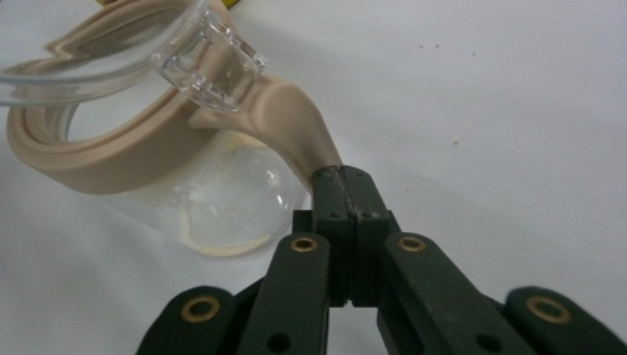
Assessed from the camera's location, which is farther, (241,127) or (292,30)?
(292,30)

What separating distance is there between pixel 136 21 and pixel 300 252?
0.114m

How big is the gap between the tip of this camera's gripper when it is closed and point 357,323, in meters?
0.056

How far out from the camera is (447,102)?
17.1 cm

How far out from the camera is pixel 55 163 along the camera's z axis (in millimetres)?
88

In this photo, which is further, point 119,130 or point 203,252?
point 203,252

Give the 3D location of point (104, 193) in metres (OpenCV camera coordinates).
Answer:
(-0.062, 0.005, 0.095)

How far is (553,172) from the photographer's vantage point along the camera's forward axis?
0.457 feet

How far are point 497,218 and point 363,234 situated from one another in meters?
0.092

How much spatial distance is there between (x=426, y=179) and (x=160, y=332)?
13.2cm

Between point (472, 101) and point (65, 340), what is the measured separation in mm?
244

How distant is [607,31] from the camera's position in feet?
0.543

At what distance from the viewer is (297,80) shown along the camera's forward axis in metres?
0.210

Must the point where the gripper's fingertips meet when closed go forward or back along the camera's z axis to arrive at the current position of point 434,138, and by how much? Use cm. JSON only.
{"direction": "forward", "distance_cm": 5.1}

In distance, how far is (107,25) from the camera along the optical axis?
0.121m

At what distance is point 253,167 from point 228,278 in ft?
0.197

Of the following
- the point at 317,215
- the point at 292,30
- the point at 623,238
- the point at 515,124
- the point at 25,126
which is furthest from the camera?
the point at 292,30

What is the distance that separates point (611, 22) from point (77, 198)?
330 mm

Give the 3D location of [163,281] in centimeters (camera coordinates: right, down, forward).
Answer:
(-7.7, 5.4, 16.5)

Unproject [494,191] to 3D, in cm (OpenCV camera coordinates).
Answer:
(8.1, 0.6, 14.2)

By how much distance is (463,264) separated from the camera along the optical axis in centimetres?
13.2

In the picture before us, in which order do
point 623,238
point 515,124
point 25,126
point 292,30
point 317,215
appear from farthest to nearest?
point 292,30
point 515,124
point 623,238
point 25,126
point 317,215

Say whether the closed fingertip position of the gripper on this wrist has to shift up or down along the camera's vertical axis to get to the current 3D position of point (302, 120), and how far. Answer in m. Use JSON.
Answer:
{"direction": "up", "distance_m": 0.021}

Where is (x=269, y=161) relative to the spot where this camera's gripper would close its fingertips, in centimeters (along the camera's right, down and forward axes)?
(-3.3, -1.5, 6.7)

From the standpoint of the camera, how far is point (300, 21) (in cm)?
24.0

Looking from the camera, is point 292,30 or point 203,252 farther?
point 292,30

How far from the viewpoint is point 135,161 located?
0.281 ft
